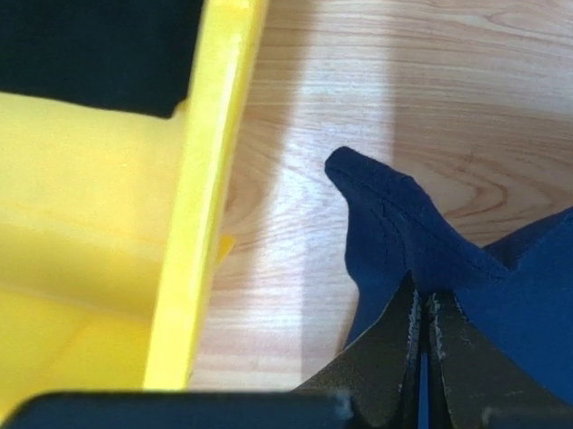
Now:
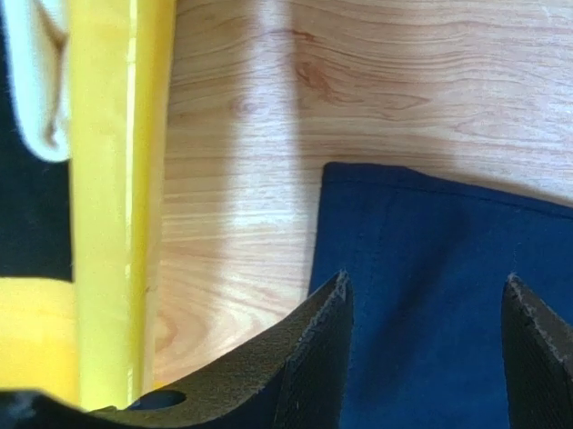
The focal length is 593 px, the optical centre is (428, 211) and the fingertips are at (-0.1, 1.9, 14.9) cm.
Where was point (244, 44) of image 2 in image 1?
out of view
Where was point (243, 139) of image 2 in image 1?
[317, 14]
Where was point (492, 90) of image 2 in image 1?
out of view
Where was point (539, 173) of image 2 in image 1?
[556, 65]
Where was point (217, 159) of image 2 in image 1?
[295, 31]
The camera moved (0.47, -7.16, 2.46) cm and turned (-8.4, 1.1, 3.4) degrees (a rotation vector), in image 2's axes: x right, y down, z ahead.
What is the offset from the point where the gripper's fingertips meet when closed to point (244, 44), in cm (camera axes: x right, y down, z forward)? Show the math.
In image 1: out of view, so can't triangulate
Estimated depth ≈ 14.8 cm
Right of the camera = (x − centre x) × depth ÷ focal length = (244 − 428) × 14.8 ÷ 593 = -4.6 cm
Down from the camera = (y − centre y) × depth ÷ focal length = (44 − 211) × 14.8 ÷ 593 = -4.2 cm
Offset = (right, down, depth) − fingertips = (-4.6, -4.2, 14.8) − (-0.1, 1.9, 14.9) = (-4.5, -6.1, -0.1) cm
Between the fingers? no
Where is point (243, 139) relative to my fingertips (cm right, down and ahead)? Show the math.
In image 1: (317, 14)
Lens distortion: small
With the camera's turn undone = (317, 14) rotated by (8.4, -1.1, -3.4) degrees = (283, -81)
Disparity in y = -81 − 139 = -220 px
Pixels from centre = -81 − 211 = -292 px
Depth = (focal length × move down − pixels from centre × move ahead) ÷ disparity = (593 × (-7.16) − (-292) × 2.46) ÷ (-220) = (-4245.88 − (-718.32)) ÷ (-220) = -3527.56 ÷ (-220) = 16.0 cm
Right of the camera = (x − centre x) × depth ÷ focal length = (243 − 428) × 16.0 ÷ 593 = -5.0 cm
Down from the camera = (y − centre y) × depth ÷ focal length = (139 − 211) × 16.0 ÷ 593 = -1.9 cm
Offset = (right, down, depth) − fingertips = (-5.0, -1.9, 16.0) − (-0.1, 1.9, 14.9) = (-4.9, -3.8, 1.1) cm
Between the fingers? no
